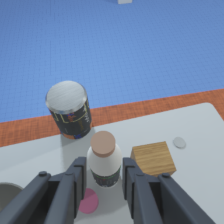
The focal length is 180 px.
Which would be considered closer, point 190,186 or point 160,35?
point 190,186

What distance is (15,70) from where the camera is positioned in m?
1.38

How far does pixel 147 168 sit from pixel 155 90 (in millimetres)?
1032

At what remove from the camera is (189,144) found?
0.38 meters

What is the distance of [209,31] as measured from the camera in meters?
1.63

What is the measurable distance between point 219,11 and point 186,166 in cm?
200.3

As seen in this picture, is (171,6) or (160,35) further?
(171,6)

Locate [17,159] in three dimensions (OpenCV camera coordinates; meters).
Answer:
(-0.192, 0.097, 0.364)

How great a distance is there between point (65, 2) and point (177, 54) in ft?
4.38

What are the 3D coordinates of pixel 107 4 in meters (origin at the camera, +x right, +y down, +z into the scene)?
(-0.047, -1.125, 1.898)

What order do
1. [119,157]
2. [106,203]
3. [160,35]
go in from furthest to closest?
[160,35] → [106,203] → [119,157]

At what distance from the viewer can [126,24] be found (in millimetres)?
1698

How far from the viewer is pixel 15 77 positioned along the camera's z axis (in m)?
1.34

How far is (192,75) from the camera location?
52.72 inches

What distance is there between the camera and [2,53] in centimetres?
148.6

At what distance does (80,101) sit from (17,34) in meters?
1.70

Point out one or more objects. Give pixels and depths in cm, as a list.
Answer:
- can [70,109]: 29.9 cm
- cylinder [89,202]: 29.6 cm
- coin [179,142]: 38.3 cm
- block [153,158]: 29.4 cm
- bottle [104,160]: 22.7 cm

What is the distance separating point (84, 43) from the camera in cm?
155.2
